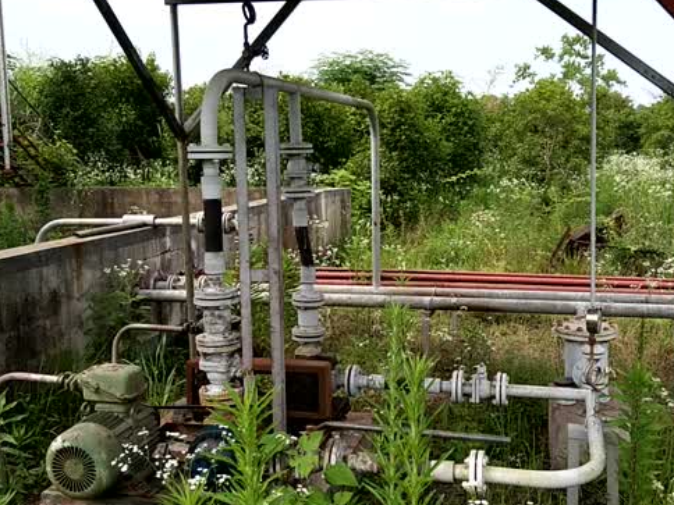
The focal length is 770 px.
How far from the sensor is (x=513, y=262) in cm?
813

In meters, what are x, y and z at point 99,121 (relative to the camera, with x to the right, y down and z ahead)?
(-4.12, -2.28, 13.74)

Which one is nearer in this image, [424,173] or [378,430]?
[378,430]

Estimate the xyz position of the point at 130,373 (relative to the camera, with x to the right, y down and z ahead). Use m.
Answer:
(-0.97, 0.57, 3.70)

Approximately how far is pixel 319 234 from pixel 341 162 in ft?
13.8

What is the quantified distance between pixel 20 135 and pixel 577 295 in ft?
32.0

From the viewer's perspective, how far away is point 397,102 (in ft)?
37.6

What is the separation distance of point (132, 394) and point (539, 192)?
8.18 metres

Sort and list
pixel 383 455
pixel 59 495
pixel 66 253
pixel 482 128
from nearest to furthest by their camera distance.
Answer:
pixel 383 455 → pixel 59 495 → pixel 66 253 → pixel 482 128

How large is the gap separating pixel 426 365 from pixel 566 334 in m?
1.11

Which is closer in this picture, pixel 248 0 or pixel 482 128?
pixel 248 0

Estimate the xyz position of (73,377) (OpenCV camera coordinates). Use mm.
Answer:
(-1279, 610, 3829)

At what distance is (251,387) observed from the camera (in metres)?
2.97

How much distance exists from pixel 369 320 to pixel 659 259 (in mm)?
3309

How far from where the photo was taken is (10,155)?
10.9 meters

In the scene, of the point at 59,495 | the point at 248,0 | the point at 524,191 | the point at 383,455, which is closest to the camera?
the point at 383,455

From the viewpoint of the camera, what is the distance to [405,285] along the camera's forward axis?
5.29 meters

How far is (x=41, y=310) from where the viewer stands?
191 inches

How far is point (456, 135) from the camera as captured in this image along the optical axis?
13.0m

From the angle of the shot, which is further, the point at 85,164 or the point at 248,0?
the point at 85,164

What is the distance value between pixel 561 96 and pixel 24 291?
30.1ft

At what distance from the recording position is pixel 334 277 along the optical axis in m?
5.92

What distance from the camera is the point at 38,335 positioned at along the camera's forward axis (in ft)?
15.8
